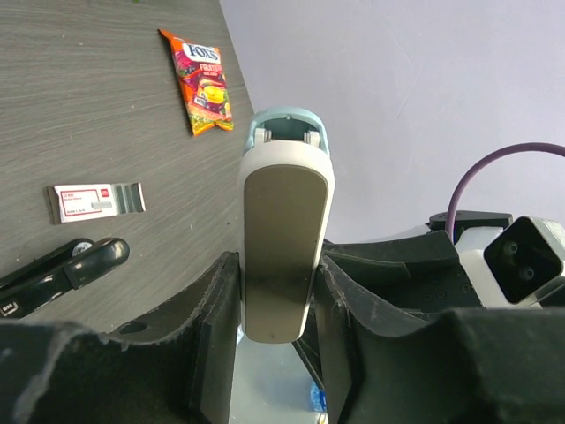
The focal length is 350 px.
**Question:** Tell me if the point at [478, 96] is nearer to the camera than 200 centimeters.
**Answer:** yes

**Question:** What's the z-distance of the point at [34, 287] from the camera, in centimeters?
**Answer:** approx. 28.4 centimeters

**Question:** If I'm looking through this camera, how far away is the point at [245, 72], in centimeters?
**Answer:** approx. 80.5 centimeters

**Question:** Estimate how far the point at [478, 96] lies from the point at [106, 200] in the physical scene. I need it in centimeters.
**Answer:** approx. 69.7 centimeters

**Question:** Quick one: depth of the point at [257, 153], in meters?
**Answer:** approx. 0.101 meters

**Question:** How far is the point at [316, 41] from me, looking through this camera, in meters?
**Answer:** approx. 0.742 meters

